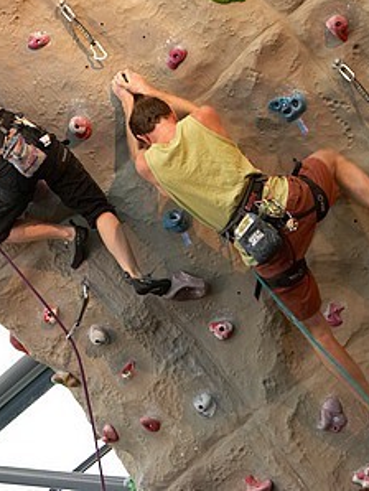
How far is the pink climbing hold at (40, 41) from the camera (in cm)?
470.7
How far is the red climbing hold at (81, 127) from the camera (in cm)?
464.5
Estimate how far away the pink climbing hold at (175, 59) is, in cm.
450.6
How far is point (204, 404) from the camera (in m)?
4.711
